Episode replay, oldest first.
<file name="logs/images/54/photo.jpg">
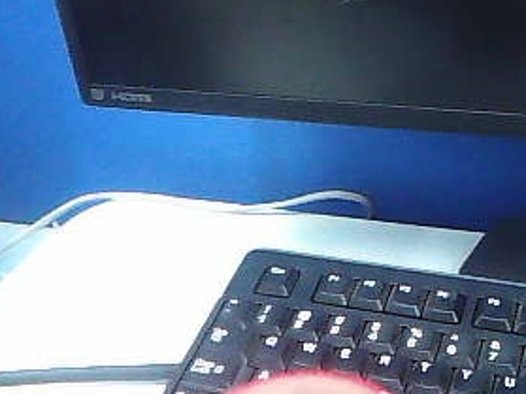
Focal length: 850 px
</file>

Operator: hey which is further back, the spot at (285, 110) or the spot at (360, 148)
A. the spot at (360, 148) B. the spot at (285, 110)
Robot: A.
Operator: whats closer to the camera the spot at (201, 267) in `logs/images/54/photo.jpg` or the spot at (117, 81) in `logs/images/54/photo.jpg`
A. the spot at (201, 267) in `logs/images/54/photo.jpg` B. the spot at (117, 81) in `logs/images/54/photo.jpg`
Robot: B.
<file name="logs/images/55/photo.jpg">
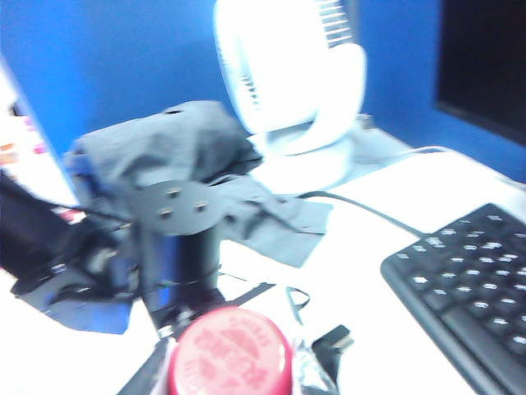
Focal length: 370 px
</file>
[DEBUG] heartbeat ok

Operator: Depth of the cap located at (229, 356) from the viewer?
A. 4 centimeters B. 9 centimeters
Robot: B.
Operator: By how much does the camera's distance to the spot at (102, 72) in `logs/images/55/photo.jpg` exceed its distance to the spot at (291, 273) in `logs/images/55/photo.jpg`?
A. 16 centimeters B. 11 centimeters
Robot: A.
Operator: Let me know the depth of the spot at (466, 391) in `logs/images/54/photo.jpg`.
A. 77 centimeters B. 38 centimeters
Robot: B.
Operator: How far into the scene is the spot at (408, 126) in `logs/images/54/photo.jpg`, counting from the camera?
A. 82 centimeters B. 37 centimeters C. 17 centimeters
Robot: B.
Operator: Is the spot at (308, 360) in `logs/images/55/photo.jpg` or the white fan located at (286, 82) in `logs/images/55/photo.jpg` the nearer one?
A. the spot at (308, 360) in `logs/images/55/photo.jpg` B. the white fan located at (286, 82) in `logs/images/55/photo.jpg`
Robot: A.
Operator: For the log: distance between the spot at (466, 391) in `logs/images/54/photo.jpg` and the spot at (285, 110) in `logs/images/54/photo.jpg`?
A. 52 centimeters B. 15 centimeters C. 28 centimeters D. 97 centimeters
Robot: B.
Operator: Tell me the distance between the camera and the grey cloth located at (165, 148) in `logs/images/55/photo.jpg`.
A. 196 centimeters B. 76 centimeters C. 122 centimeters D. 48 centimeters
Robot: D.
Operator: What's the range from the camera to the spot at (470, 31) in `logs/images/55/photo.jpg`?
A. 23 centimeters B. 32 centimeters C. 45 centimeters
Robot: B.
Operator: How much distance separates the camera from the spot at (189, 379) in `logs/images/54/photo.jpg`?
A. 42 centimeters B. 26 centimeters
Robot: A.
